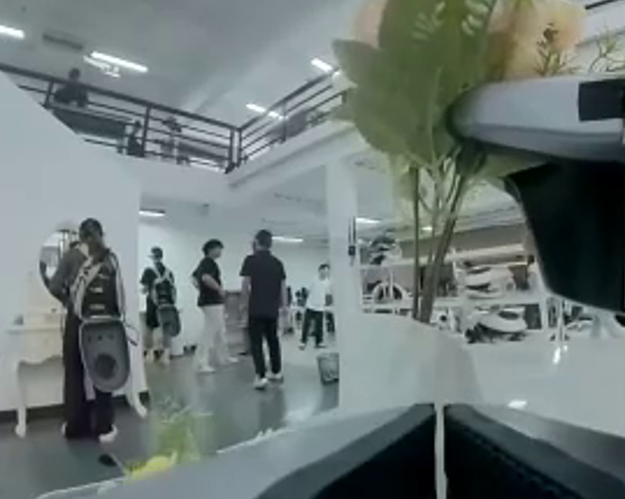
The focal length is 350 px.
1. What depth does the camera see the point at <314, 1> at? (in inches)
188.0 inches
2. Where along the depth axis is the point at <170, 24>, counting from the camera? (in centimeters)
539.2 centimeters
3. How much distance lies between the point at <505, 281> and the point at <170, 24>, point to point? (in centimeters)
632.8 centimeters
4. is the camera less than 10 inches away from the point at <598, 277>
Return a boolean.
True
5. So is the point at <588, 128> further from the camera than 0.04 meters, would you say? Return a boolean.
True
